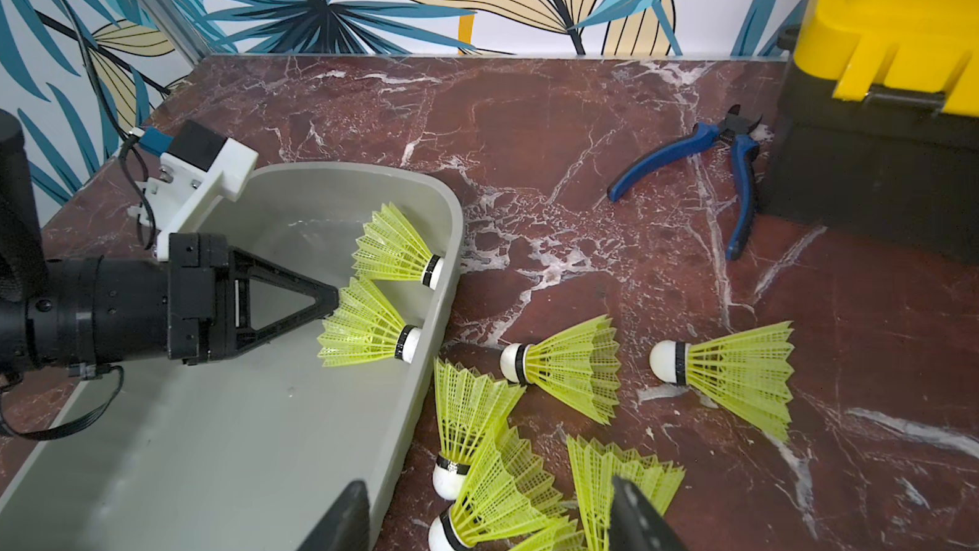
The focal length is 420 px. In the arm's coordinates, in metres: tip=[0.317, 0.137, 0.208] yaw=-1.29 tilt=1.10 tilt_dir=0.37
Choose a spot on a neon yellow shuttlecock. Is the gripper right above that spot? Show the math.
Neon yellow shuttlecock: pixel (474, 401)
Going straight down, the gripper lands at: (540, 548)
Gap right in the picture ≈ -0.036 m
Gap up in the picture ≈ 0.072 m
Picture right, in the arm's axes = (cos(yaw), sin(yaw)) = (cos(-1.29), sin(-1.29)) = (0.277, -0.961)
Picture up, in the arm's axes = (-sin(yaw), cos(yaw)) = (0.961, 0.277)
Move = gap right × picture right + gap up × picture up = -0.036 × (0.277, -0.961) + 0.072 × (0.961, 0.277) = (0.059, 0.055) m
Target = tip + move = (0.317, 0.137) + (0.059, 0.055) = (0.376, 0.192) m
Distance to move = √(0.059² + 0.055²) = 0.081 m
Lined up (within 0.02 m)? 0.081 ≥ 0.02, so no
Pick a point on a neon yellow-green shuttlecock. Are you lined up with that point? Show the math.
Neon yellow-green shuttlecock: pixel (367, 332)
Going straight down, the gripper lands at: (540, 548)
Gap right in the picture ≈ -0.120 m
Gap up in the picture ≈ 0.128 m
Picture right, in the arm's axes = (cos(yaw), sin(yaw)) = (cos(-1.29), sin(-1.29)) = (0.277, -0.961)
Picture up, in the arm's axes = (-sin(yaw), cos(yaw)) = (0.961, 0.277)
Move = gap right × picture right + gap up × picture up = -0.120 × (0.277, -0.961) + 0.128 × (0.961, 0.277) = (0.090, 0.151) m
Target = tip + move = (0.317, 0.137) + (0.090, 0.151) = (0.407, 0.288) m
Distance to move = √(0.090² + 0.151²) = 0.176 m
Lined up (within 0.02 m)? 0.176 ≥ 0.02, so no
